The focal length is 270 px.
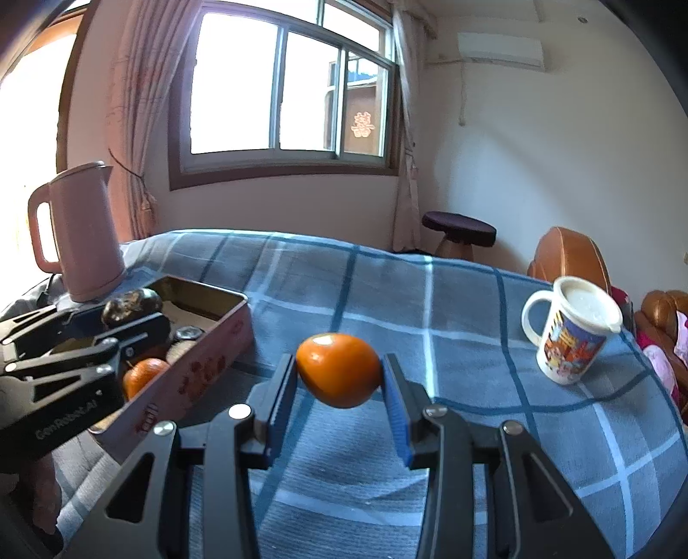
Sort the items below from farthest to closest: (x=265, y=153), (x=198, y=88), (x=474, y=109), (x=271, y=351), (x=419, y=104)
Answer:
(x=419, y=104), (x=474, y=109), (x=265, y=153), (x=198, y=88), (x=271, y=351)

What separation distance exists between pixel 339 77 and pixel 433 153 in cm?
119.1

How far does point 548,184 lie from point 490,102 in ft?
2.875

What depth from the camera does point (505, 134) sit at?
1605 millimetres

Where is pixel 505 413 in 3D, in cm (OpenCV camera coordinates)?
(15.3, 10.7, 18.4)

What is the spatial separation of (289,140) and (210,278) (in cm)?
140.8

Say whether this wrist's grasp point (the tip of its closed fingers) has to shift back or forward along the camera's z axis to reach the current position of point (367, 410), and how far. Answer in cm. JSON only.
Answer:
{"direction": "forward", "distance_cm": 6.5}

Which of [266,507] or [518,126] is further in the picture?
[518,126]

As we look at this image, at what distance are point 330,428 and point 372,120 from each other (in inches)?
92.57

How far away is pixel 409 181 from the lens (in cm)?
215.2

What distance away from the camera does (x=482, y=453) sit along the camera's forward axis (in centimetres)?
6.2

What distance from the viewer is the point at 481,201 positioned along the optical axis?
200.8 centimetres

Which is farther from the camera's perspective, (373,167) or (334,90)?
(373,167)

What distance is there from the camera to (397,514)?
0.116 meters

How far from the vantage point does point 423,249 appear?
8.134ft

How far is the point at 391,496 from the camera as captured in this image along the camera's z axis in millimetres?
129

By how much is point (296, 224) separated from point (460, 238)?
1200mm

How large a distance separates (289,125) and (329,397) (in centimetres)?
167.4

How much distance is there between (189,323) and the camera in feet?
0.927

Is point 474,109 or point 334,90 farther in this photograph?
point 474,109

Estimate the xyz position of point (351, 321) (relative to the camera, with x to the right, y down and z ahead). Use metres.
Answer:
(0.018, 0.032, 0.299)

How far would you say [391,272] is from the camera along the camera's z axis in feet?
1.098

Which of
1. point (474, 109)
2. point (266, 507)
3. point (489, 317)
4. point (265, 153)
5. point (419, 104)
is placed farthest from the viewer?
point (419, 104)

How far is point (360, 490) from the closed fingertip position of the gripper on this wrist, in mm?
92

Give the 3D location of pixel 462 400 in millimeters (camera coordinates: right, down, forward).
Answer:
(113, 95, 202)

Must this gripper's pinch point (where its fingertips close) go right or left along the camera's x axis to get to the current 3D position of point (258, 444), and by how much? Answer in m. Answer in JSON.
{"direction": "left", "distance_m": 0.025}

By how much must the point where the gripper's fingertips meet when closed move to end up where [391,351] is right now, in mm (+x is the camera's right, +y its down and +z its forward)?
(55, 23, 133)
